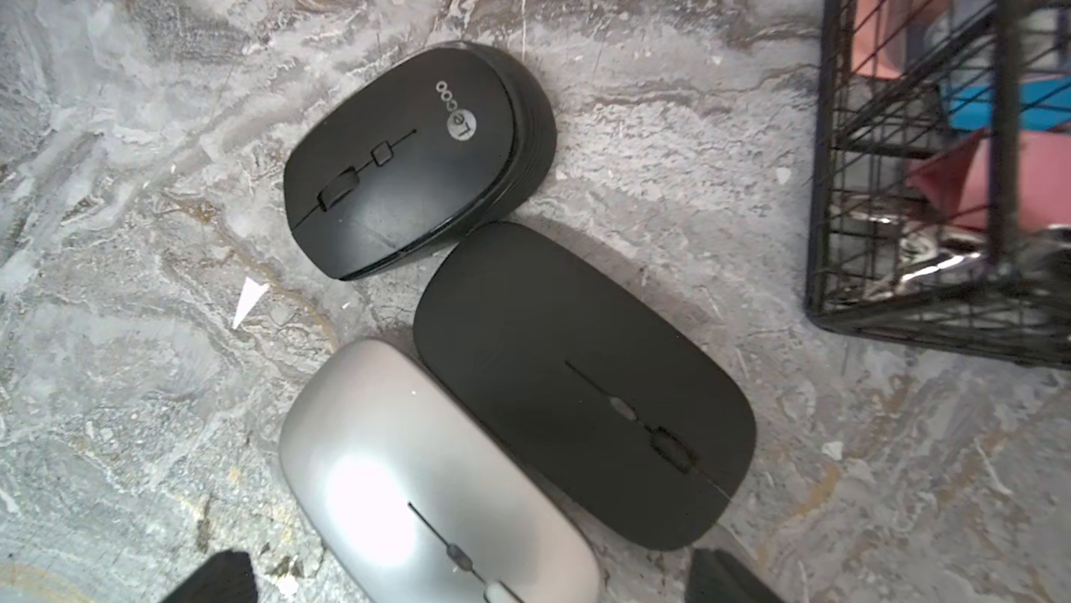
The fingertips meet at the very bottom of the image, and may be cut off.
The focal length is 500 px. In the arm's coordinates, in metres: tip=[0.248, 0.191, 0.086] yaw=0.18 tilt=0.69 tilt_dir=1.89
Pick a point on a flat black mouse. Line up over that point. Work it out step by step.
Flat black mouse: pixel (587, 383)
Where the gripper would land: (499, 517)
Error right in the image ≈ 0.027 m
Error up in the image ≈ 0.036 m
Image right, in the arm's axes = (cos(yaw), sin(yaw)) = (cos(0.18), sin(0.18)) = (0.984, 0.179)
Image up, in the arm's axes = (-sin(yaw), cos(yaw)) = (-0.179, 0.984)
Move = error right × image right + error up × image up = 0.027 × (0.984, 0.179) + 0.036 × (-0.179, 0.984) = (0.020, 0.040) m
Goal = tip + move = (0.248, 0.191) + (0.020, 0.040) = (0.268, 0.231) m
Length of the move = √(0.020² + 0.040²) = 0.045 m
Already lined up (within 0.02 m)? 0.045 ≥ 0.02, so no
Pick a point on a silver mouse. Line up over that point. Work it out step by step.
Silver mouse: pixel (438, 516)
Where the gripper would land: (499, 517)
Error right in the image ≈ -0.017 m
Error up in the image ≈ 0.000 m
Image right, in the arm's axes = (cos(yaw), sin(yaw)) = (cos(0.18), sin(0.18)) = (0.984, 0.179)
Image up, in the arm's axes = (-sin(yaw), cos(yaw)) = (-0.179, 0.984)
Move = error right × image right + error up × image up = -0.017 × (0.984, 0.179) + 0.000 × (-0.179, 0.984) = (-0.017, -0.003) m
Goal = tip + move = (0.248, 0.191) + (-0.017, -0.003) = (0.231, 0.188) m
Length of the move = √((-0.017)² + (-0.003)²) = 0.017 m
Already lined up (within 0.02 m)? 0.017 < 0.02, so yes
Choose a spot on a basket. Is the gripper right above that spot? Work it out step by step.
Basket: pixel (952, 332)
Where the gripper would land: (499, 517)
Error right in the image ≈ 0.143 m
Error up in the image ≈ 0.051 m
Image right, in the arm's axes = (cos(yaw), sin(yaw)) = (cos(0.18), sin(0.18)) = (0.984, 0.179)
Image up, in the arm's axes = (-sin(yaw), cos(yaw)) = (-0.179, 0.984)
Move = error right × image right + error up × image up = 0.143 × (0.984, 0.179) + 0.051 × (-0.179, 0.984) = (0.132, 0.076) m
Goal = tip + move = (0.248, 0.191) + (0.132, 0.076) = (0.380, 0.267) m
Length of the move = √(0.132² + 0.076²) = 0.152 m
Lined up (within 0.02 m)? 0.152 ≥ 0.02, so no
